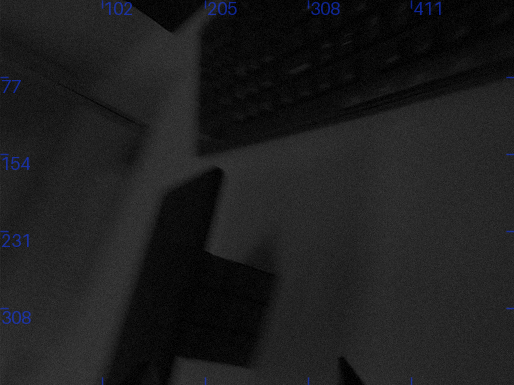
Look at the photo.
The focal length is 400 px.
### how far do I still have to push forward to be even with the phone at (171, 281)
10.0 cm.

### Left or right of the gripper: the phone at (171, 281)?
Left.

